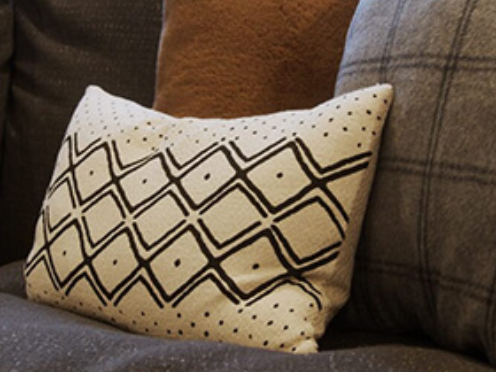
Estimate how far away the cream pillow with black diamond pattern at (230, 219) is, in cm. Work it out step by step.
Endpoints: (38, 219), (365, 219)
Real span ≈ 32.1 cm
Span in the image = 365 − 38 = 327 px
Focal length ≈ 1000 px
Distance = focal length × real span ÷ span in the image = 1000 × 32.1 ÷ 327 = 98.2 cm
